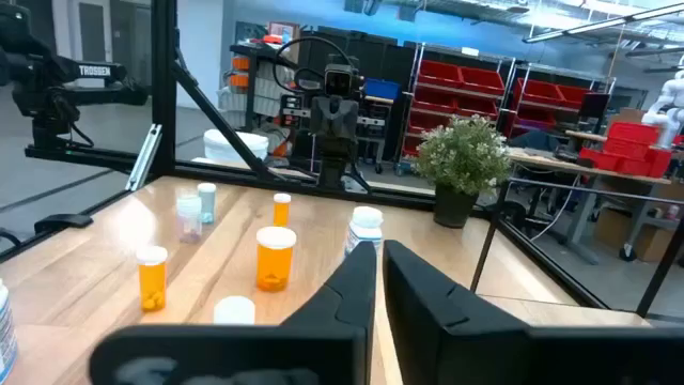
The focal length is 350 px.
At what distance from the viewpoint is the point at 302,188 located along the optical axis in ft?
2.479

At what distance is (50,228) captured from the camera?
468 mm

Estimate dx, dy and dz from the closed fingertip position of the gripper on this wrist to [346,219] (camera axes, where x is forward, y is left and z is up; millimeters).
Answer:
(548, 5, -30)

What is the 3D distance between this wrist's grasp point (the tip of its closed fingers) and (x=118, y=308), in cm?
34.2

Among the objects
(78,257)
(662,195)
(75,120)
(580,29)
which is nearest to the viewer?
(78,257)

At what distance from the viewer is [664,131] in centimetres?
249.5

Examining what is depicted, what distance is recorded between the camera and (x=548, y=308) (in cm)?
37.4

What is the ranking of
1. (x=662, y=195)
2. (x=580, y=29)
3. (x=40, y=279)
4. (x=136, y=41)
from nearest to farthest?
1. (x=40, y=279)
2. (x=662, y=195)
3. (x=580, y=29)
4. (x=136, y=41)

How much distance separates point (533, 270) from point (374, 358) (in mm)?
374

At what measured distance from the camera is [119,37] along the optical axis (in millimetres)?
4538

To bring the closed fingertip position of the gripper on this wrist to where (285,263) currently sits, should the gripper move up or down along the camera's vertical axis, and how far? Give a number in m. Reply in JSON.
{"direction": "down", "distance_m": 0.062}

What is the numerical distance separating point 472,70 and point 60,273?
14.969 feet

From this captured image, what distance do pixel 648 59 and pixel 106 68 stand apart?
5.743m

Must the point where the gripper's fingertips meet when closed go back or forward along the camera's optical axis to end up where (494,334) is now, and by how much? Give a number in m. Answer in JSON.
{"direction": "back", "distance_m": 0.067}

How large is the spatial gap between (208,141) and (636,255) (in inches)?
141.97

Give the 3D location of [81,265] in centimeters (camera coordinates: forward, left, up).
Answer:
(39.6, 30.3, -8.3)

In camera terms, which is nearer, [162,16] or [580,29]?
[162,16]

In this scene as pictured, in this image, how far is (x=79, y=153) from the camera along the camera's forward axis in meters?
0.736

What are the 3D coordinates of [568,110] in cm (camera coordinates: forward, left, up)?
(434.1, -284.1, 105.8)

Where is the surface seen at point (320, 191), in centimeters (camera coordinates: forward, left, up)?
(76.0, 5.2, 0.5)

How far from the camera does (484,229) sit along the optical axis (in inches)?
28.32

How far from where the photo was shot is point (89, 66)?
0.779 metres

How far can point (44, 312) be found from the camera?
32.0 cm

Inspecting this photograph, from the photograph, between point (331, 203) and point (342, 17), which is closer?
point (331, 203)

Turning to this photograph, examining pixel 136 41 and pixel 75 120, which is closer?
pixel 75 120

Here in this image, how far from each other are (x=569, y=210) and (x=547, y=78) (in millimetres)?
1982

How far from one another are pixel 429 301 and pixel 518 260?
611 millimetres
